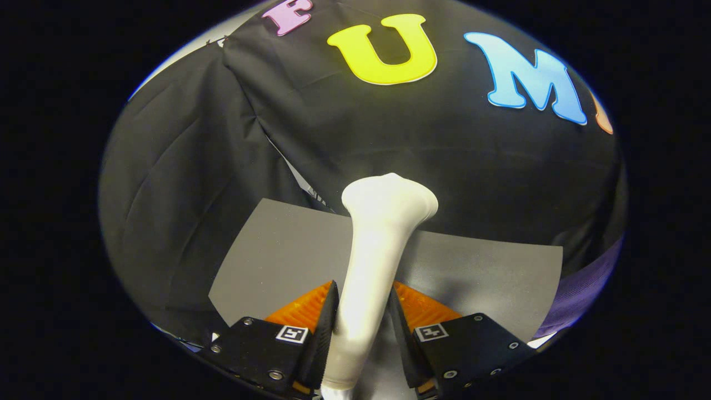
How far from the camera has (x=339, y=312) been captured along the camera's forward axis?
11.6 cm

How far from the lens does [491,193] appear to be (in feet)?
1.828

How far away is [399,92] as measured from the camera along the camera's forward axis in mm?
448

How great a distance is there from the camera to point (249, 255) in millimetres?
284

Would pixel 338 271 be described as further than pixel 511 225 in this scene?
No

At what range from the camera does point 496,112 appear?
336 millimetres

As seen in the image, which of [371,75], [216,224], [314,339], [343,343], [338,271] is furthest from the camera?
[216,224]

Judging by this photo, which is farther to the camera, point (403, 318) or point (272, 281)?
point (272, 281)

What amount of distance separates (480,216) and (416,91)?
0.601 meters

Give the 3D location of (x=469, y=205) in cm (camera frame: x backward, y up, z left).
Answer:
(-65.4, 0.7, -45.1)

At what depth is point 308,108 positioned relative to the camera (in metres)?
0.583

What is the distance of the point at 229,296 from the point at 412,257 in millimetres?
336

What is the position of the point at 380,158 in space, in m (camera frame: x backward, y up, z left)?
(-0.706, 0.225, -0.081)

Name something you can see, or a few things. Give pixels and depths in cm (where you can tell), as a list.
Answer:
- purple strip (582, 289)
- grey sheet (266, 255): 27.1 cm

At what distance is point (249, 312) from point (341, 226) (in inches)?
9.15

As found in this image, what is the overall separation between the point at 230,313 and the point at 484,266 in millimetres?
405

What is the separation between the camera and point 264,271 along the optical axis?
0.251 metres

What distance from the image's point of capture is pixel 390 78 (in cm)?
40.9
